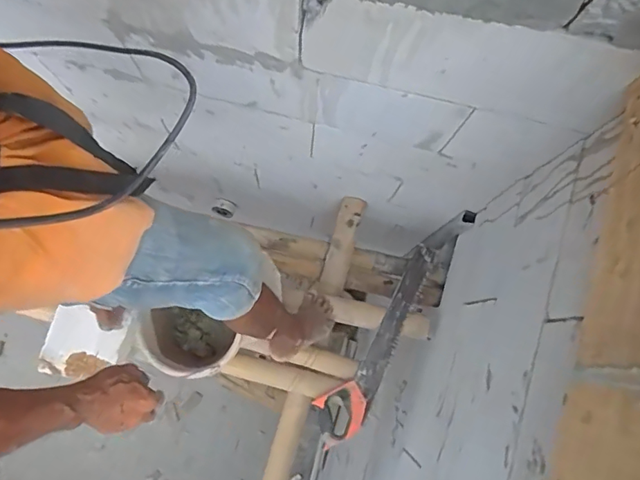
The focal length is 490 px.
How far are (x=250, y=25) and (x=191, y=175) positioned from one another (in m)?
0.97

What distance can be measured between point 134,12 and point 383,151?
0.55 meters

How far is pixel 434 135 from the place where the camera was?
94.0 centimetres

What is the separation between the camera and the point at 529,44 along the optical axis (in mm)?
619

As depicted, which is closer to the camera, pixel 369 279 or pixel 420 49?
pixel 420 49

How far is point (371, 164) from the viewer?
1148 mm

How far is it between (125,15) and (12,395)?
23.41 inches

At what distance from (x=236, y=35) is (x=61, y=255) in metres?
0.46

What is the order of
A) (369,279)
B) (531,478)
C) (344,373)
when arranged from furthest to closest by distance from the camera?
(369,279) → (344,373) → (531,478)

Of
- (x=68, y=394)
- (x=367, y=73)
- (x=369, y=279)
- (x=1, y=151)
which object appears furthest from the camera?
(x=369, y=279)

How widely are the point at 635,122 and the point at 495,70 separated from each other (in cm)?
17.8

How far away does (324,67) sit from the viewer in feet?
2.54

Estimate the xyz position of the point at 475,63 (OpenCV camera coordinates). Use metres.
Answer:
(0.207, -0.237, 0.681)

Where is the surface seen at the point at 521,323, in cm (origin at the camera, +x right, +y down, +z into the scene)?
(44.3, 18.5, 113.5)

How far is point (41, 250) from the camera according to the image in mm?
427

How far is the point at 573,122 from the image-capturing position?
76.5 centimetres

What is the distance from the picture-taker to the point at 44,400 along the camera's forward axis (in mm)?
480

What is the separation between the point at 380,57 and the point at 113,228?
448 millimetres

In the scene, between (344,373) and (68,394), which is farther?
(344,373)

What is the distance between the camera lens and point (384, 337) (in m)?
1.27

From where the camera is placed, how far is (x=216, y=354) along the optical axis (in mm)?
1150

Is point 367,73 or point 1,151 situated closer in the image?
point 1,151

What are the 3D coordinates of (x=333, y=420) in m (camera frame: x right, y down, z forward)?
(0.030, 0.449, 1.230)
